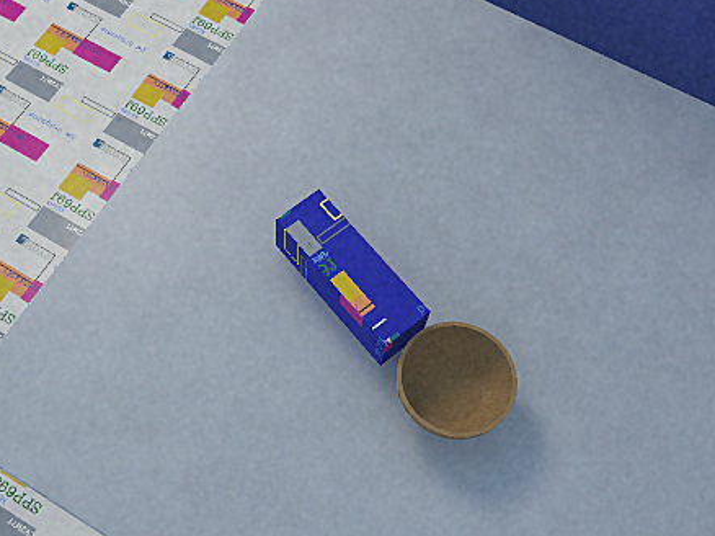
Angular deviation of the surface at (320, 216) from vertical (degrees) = 90 deg
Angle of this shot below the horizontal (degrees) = 65 deg
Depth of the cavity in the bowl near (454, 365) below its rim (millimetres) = 43 mm
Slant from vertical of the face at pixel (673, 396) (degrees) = 90 deg
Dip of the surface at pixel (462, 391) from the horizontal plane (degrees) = 0 deg
